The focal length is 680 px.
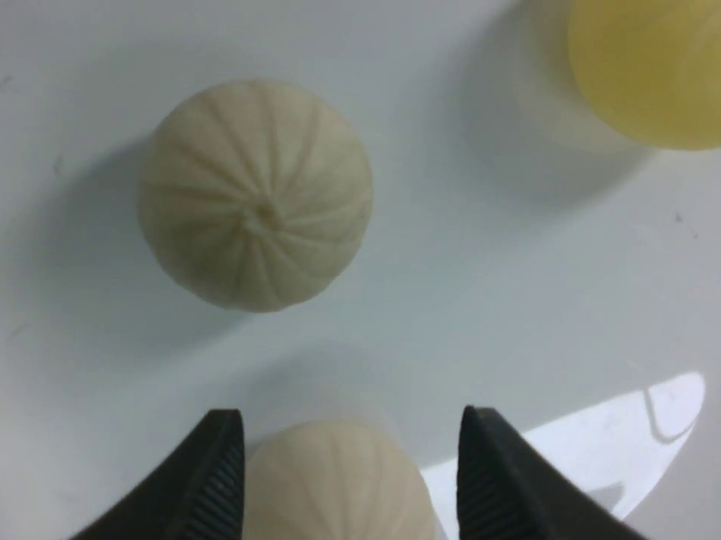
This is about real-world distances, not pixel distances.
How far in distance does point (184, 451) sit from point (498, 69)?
12.5cm

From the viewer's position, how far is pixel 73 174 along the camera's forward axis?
159 mm

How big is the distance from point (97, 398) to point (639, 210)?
0.151m

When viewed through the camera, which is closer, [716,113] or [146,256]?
[716,113]

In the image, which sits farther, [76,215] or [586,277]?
[586,277]

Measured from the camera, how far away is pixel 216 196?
5.02 inches

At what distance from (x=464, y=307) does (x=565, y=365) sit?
0.034 meters

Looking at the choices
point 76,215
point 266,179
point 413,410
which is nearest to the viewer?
point 266,179

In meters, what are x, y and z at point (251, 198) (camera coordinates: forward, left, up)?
(0.127, 0.021, 0.014)

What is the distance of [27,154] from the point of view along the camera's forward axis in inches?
6.12

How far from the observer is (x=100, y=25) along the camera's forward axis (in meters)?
0.154

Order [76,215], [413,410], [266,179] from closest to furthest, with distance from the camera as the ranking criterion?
[266,179]
[76,215]
[413,410]

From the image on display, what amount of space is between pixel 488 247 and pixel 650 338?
5.5cm

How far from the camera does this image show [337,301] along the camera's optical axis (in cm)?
17.6

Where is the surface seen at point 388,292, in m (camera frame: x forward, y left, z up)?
(0.178, -0.007, -0.006)

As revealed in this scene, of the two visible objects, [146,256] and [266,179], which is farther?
[146,256]

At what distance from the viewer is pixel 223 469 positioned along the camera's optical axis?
0.309 ft

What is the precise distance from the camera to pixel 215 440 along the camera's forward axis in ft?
0.322

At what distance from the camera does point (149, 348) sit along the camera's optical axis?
0.553ft

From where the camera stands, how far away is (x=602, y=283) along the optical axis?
0.190 meters

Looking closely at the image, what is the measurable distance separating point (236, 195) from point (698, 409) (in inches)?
5.94

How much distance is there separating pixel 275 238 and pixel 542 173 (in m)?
0.084

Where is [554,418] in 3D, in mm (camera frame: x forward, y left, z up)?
(193, -54, -42)
